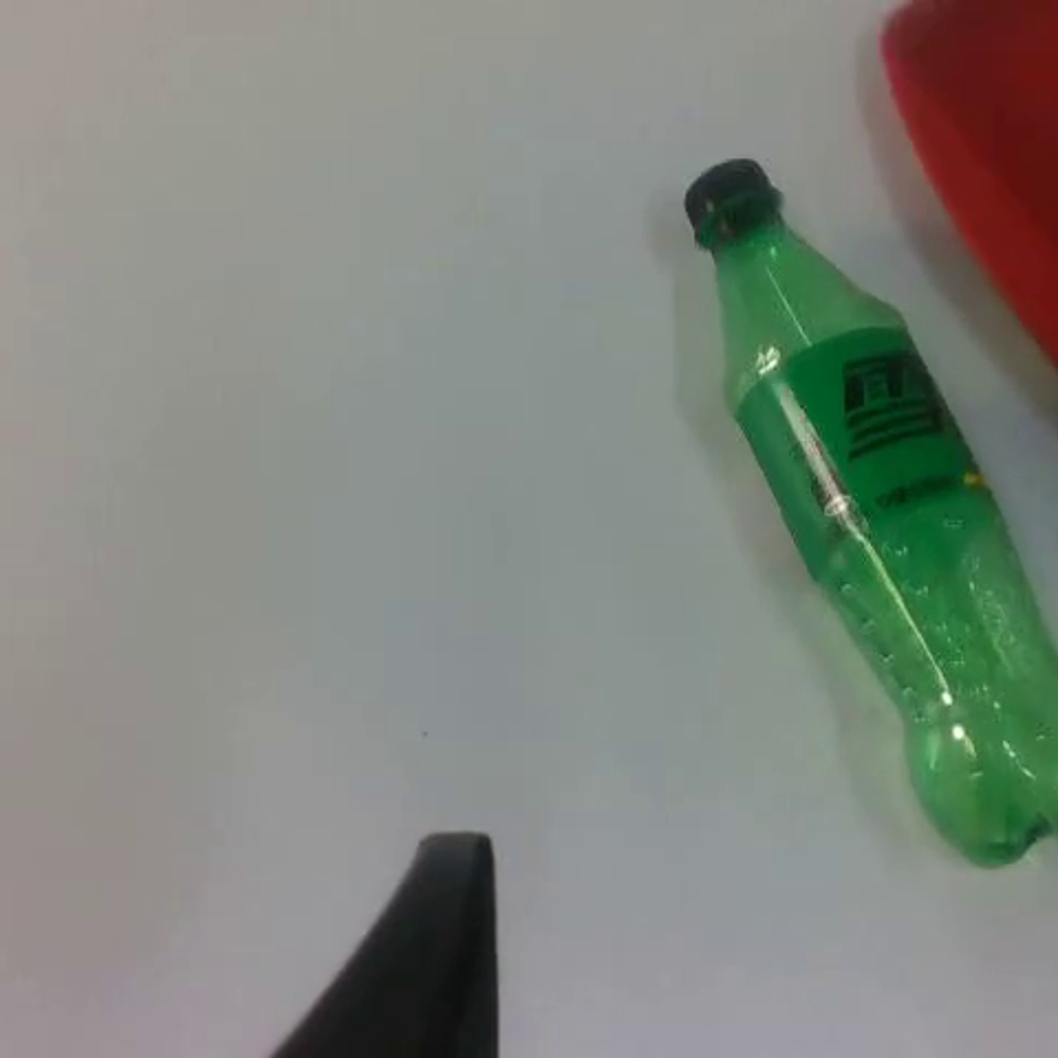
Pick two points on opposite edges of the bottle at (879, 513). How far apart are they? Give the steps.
Real size ≈ 5.6 cm
Edge pixels: (803, 556), (974, 461)
Apparent size = √((974 - 803)² + (556 - 461)²) = 196 px
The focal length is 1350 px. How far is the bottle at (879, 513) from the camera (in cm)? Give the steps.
Distance = focal length × real size / apparent size = 1350 × 5.6 / 196 = 38.6 cm
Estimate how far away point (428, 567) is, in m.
0.438
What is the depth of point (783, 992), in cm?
38.9
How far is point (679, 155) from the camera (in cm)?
50.2
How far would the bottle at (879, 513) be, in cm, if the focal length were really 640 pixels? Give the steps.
Distance = focal length × real size / apparent size = 640 × 5.6 / 196 = 18.3 cm
